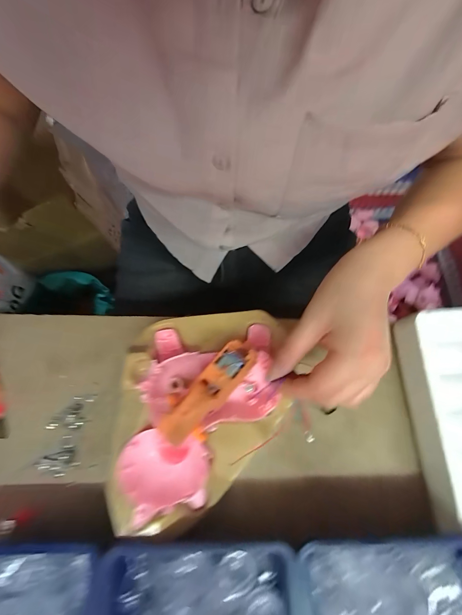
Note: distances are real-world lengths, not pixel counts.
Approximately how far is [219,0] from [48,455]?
0.389 meters

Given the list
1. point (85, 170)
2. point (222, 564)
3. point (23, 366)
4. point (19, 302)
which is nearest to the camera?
point (222, 564)

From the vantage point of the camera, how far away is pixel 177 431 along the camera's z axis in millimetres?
179

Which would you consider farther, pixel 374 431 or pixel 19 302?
pixel 19 302

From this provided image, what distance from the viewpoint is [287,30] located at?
0.465ft

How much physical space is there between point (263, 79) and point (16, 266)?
799mm

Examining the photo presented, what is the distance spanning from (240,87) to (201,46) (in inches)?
1.18

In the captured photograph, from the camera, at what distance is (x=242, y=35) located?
147 mm

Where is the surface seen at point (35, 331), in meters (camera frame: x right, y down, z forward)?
(-0.234, 0.029, 0.305)

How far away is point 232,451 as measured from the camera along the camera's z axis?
0.210 m

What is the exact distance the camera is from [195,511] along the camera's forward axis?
0.220 m

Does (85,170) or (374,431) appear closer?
(374,431)

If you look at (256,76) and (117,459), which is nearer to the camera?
(256,76)

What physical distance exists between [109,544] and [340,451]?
0.699 ft

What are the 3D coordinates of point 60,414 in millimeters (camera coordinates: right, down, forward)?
(-181, 114, 271)

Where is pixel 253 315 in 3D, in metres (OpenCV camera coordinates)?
(0.023, 0.009, 0.261)

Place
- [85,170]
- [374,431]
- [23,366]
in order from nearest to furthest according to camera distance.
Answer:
[374,431], [23,366], [85,170]

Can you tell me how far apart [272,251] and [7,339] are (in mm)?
338

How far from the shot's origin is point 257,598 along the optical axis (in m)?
0.179

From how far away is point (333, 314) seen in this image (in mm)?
181

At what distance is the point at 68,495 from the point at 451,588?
0.319 m

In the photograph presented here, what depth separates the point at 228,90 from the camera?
0.158 m

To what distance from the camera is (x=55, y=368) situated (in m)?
0.290
